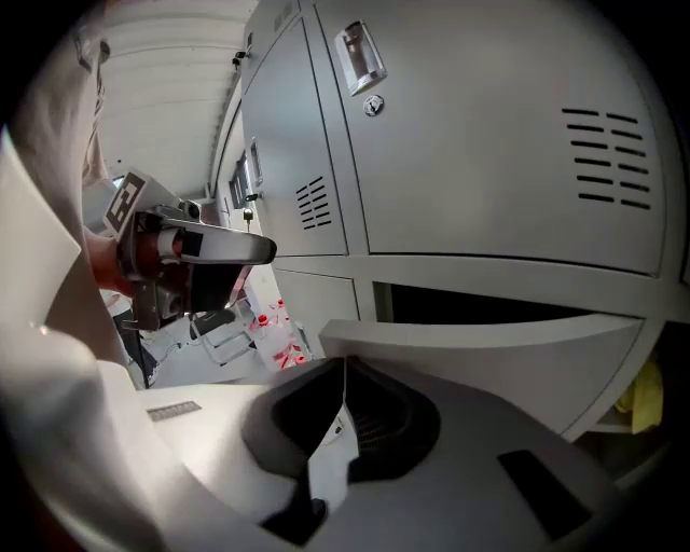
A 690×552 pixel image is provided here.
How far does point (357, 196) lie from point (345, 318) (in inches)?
6.79

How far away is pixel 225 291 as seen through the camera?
0.499 feet

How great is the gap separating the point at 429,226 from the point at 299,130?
8.45 inches

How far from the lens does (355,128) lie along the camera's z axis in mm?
128

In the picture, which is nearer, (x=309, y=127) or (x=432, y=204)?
(x=432, y=204)

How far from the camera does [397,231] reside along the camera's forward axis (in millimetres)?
143

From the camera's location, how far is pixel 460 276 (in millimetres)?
116

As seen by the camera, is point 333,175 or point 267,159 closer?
point 333,175

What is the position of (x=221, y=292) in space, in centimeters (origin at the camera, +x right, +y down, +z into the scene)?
(-13.6, 1.7, 15.1)

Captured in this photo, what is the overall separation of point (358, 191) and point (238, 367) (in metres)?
1.875

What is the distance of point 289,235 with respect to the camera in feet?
0.921

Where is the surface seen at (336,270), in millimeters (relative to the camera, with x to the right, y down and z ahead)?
(-14, -10, 222)

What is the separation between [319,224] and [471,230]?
0.176 meters

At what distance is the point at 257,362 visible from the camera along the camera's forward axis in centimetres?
135.5

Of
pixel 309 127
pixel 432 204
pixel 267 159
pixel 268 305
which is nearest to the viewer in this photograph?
pixel 432 204

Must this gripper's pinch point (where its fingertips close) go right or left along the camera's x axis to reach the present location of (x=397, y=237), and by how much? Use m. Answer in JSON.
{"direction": "right", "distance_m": 0.053}

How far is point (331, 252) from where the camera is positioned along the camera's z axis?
0.708ft

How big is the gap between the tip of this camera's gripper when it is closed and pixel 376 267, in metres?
0.100

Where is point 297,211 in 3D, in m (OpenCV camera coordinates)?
(-0.079, -0.102, 0.240)

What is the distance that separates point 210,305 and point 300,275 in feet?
0.553

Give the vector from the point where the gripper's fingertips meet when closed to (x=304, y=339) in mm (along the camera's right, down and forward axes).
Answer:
(-108, 114, 311)

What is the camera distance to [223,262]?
11.7 centimetres

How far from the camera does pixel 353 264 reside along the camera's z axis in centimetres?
19.6

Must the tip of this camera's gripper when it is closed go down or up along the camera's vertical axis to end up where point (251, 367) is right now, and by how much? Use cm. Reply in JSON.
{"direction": "down", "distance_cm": 80.7}

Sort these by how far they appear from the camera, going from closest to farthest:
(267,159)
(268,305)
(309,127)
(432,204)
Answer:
(432,204), (309,127), (267,159), (268,305)

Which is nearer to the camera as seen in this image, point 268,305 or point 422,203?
point 422,203

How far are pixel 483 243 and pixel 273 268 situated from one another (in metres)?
0.417
